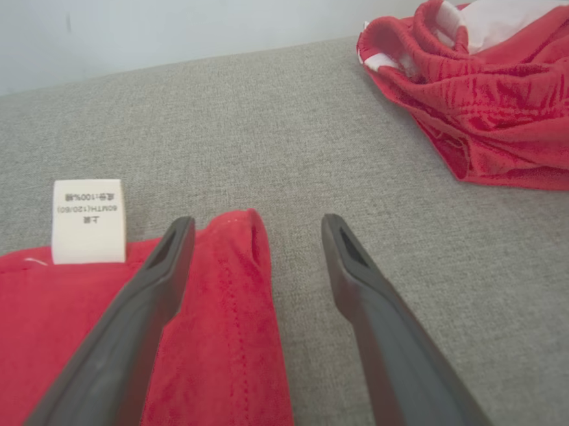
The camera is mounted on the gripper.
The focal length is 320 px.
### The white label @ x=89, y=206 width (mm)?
26 millimetres

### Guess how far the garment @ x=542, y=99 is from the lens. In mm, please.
120 millimetres

